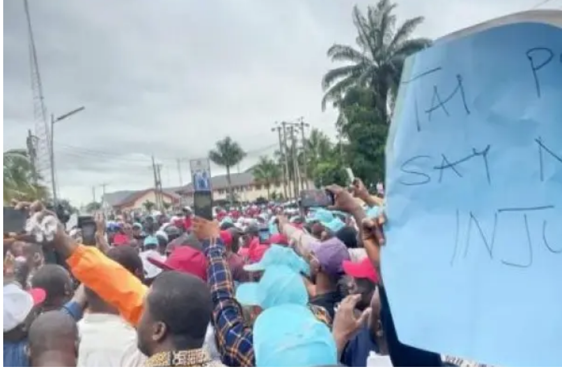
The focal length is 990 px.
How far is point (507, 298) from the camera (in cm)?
224.0
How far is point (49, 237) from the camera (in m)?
3.084
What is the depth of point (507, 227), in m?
2.261
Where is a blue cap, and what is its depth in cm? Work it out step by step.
Position in the image: (292, 339)
Endpoints: (254, 330), (336, 348)
Size in the image = √((336 − 254)² + (348 − 330)²) = 84 px
True size ≈ 21.8 cm
Distance = focal length × true size / size in the image = 990 × 21.8 / 84 = 256.9 cm
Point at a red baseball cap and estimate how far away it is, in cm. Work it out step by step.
Position in the image: (184, 262)
Endpoints: (148, 258), (206, 264)
Size in the image = √((206 − 148)² + (264 − 258)²) = 58 px
True size ≈ 22.0 cm
Distance = focal length × true size / size in the image = 990 × 22.0 / 58 = 375.5 cm
